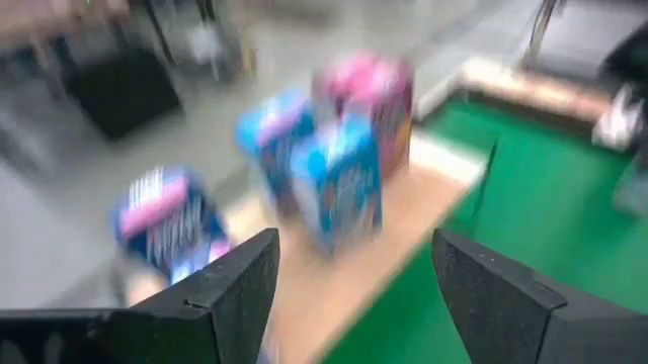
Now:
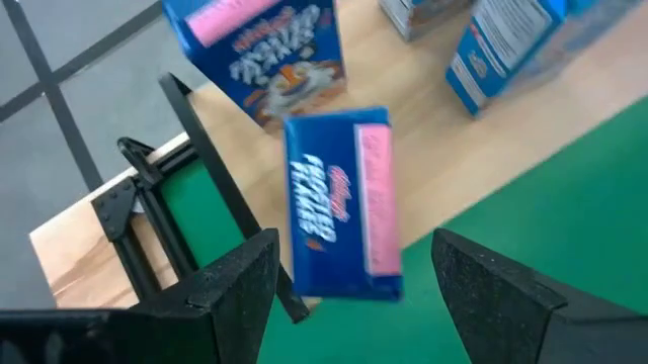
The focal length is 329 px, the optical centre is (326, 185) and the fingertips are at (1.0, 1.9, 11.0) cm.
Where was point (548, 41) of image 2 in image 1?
[324, 197]
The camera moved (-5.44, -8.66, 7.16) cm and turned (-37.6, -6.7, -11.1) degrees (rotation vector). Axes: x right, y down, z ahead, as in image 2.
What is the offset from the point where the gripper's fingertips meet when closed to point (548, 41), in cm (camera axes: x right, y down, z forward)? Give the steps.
In image 1: (324, 197)
Lens distortion: small
Corrected for the turn = (324, 197) rotated by (37.6, 6.7, 11.1) degrees = (390, -45)
Disparity in x = 390 - 548 = -158 px
Pixels from centre = 390 - 326 = 64 px
Depth = (focal length * move right - pixels from centre * move ahead) / disparity = (329 * (-5.44) - 64 * 7.16) / (-158) = (-1789.76 - 458.24) / (-158) = -2248 / (-158) = 14.2 cm
Right of the camera = (x - centre x) * depth / focal length = (548 - 326) * 14.2 / 329 = 9.6 cm
Down from the camera = (y - centre y) * depth / focal length = (41 - 185) * 14.2 / 329 = -6.2 cm
Offset = (right, down, depth) - fingertips = (9.6, -6.2, 14.2) - (1.0, 1.9, 11.0) = (8.6, -8.1, 3.2) cm
Between the fingers? no
